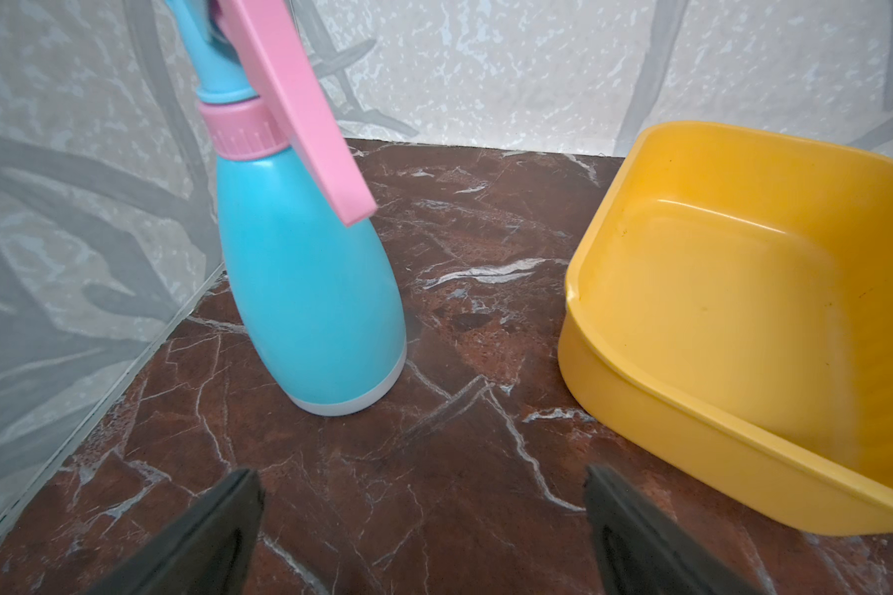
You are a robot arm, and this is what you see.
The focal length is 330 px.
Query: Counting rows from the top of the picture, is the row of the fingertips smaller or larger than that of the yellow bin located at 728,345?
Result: Larger.
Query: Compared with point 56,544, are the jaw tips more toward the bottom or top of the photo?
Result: Top.
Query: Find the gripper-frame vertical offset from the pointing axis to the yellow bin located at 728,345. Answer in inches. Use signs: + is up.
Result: -1.1
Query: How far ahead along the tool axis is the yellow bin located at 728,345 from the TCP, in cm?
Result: 10.6
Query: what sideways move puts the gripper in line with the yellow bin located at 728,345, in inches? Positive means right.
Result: 7.4
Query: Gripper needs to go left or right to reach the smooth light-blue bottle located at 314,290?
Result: left
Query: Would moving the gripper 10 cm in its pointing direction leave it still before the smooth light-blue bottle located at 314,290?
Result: No.
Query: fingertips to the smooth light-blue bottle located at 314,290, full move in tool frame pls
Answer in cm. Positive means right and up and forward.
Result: [-4.3, 2.8, 6.1]
